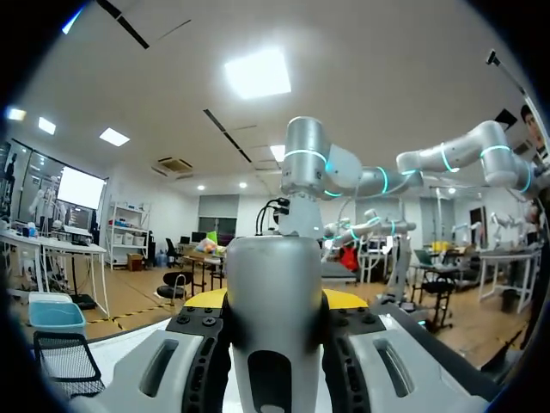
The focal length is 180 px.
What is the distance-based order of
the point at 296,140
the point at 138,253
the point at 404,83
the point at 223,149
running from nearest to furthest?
the point at 296,140, the point at 404,83, the point at 223,149, the point at 138,253

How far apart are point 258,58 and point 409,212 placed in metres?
5.591

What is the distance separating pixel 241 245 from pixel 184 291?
1.810 meters

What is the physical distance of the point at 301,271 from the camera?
78 millimetres

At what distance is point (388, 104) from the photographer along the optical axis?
1.687 meters

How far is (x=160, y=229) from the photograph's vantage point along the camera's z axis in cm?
449.8

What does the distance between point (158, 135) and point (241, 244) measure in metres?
3.450

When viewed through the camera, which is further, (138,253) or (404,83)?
(138,253)

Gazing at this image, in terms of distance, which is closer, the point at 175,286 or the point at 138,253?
the point at 175,286

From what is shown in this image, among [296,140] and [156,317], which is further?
[156,317]

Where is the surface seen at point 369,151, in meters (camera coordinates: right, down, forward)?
(1.622, -1.112, 2.841)

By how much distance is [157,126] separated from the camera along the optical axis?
2.222 m

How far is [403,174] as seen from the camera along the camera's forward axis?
561 millimetres

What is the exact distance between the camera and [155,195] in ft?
14.307

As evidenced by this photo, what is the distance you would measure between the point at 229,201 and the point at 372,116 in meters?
4.716

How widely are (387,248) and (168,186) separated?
21.496ft

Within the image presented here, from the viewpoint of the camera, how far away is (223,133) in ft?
8.625

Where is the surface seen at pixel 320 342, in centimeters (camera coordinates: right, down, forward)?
(2.2, 6.9, 7.7)

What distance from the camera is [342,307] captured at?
7.8cm

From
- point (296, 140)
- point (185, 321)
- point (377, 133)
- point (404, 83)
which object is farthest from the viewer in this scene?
point (377, 133)

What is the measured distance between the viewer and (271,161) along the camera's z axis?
358.0 centimetres

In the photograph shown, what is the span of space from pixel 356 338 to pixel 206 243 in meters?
2.244

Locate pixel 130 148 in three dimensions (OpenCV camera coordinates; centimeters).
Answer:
(-312.1, -135.3, 266.9)
